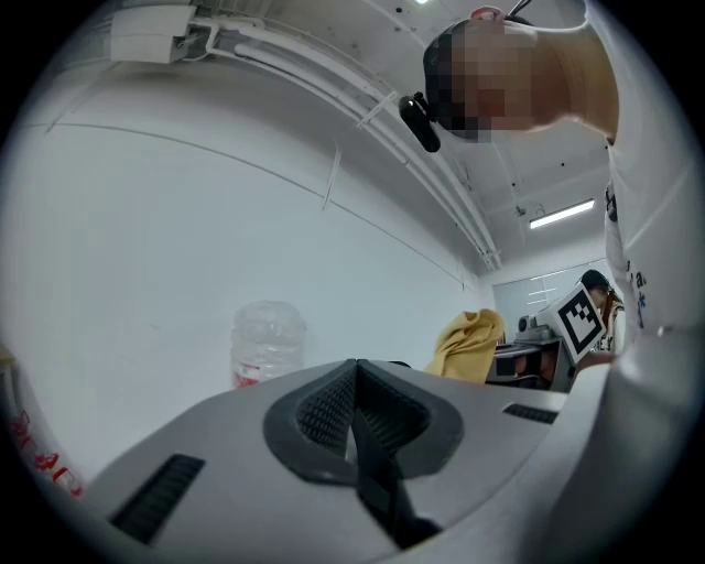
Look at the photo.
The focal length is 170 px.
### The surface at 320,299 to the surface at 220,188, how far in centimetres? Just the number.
77.3

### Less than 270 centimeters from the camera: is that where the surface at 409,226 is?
Yep

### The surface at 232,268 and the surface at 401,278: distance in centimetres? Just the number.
118.1

